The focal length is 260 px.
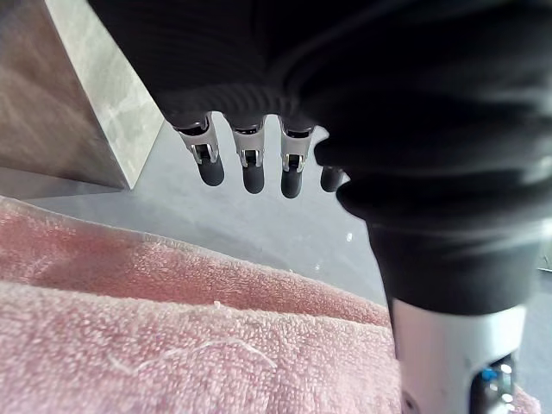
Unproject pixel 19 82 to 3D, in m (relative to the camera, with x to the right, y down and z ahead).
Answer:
(-0.106, -0.054, 0.101)

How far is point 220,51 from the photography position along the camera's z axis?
57 millimetres

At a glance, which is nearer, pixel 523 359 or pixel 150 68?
pixel 150 68

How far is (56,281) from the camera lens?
14.9 cm

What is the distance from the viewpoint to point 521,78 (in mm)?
38

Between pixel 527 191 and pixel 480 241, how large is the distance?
0.011 meters

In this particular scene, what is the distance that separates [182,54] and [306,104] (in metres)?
0.032

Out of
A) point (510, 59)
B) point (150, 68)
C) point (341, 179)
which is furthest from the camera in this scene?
point (341, 179)

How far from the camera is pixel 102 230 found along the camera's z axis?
0.561 ft

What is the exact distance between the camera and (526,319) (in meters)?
0.231

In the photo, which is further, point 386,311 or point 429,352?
point 386,311

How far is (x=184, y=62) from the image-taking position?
63 millimetres

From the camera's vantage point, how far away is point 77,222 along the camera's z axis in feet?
0.556

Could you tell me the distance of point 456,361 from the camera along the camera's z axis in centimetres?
5.1

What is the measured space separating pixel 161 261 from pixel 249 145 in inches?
3.87

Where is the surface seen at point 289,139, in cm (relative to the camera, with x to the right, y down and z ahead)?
(0.3, -4.1, 13.3)

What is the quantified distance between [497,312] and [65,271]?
199mm

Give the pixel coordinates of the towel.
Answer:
(173, 346)
